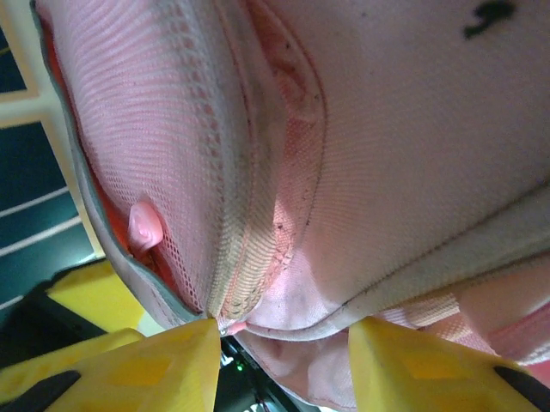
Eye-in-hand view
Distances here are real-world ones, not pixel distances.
The direct distance between point (x=132, y=347) and point (x=21, y=247) works out to 0.576 m.
The direct distance between point (x=16, y=180) and point (x=389, y=379) works out to 0.590 m.
The direct distance between point (x=20, y=85) and point (x=191, y=360) works out to 0.549 m.
